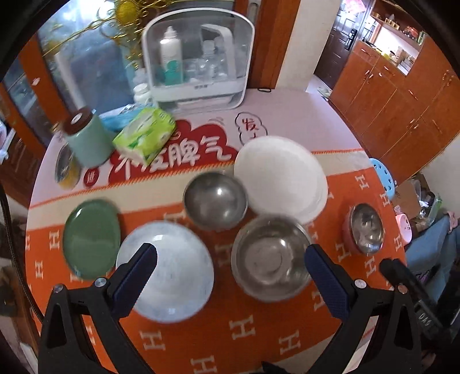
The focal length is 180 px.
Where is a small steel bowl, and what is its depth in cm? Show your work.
Location: (216, 200)
Opposite edges: (182, 200), (248, 200)
Span in the image = 248 − 182 = 66 px
Physical span ≈ 10.9 cm
Distance = focal length × physical span ÷ span in the image = 180 × 10.9 ÷ 66 = 29.7 cm
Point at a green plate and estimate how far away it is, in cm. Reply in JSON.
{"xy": [92, 239], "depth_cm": 28.1}
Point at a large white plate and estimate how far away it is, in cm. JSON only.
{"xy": [279, 178], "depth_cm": 38.6}
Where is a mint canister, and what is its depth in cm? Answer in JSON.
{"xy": [86, 141], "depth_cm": 28.5}
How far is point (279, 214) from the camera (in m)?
0.29
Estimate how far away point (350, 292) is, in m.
0.06
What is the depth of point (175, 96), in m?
0.36
